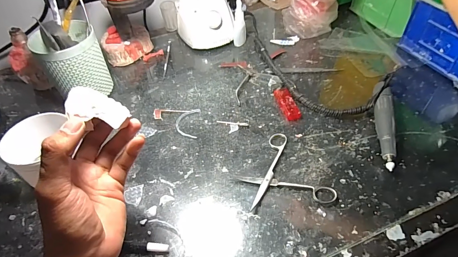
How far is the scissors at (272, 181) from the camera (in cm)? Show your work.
Edge pixels: (271, 135), (332, 203)
Actual size across the view ≈ 12.3 cm
Size in the image = √((332 - 271)² + (203 - 135)²) = 91 px
Focal length ≈ 290 px
Distance from the camera = focal length · actual size / size in the image = 290 · 12.3 / 91 = 39.2 cm
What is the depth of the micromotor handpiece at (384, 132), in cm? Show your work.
Edge pixels: (380, 81), (389, 170)
Actual size across the view ≈ 13.1 cm
Size in the image = √((389 - 380)² + (170 - 81)²) = 89 px
Distance from the camera = focal length · actual size / size in the image = 290 · 13.1 / 89 = 42.7 cm
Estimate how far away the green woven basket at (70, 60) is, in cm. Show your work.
Edge pixels: (77, 20), (105, 95)
Actual size across the view ≈ 13.5 cm
Size in the image = √((105 - 77)² + (95 - 20)²) = 80 px
Distance from the camera = focal length · actual size / size in the image = 290 · 13.5 / 80 = 48.9 cm
